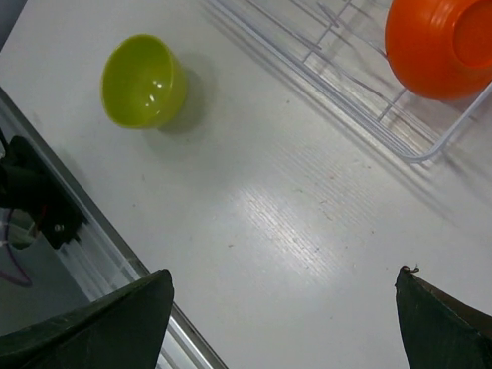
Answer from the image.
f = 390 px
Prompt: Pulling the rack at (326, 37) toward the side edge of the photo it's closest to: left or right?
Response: right

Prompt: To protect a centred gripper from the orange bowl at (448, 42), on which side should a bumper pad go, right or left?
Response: right

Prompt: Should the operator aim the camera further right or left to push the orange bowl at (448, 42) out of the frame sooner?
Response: left

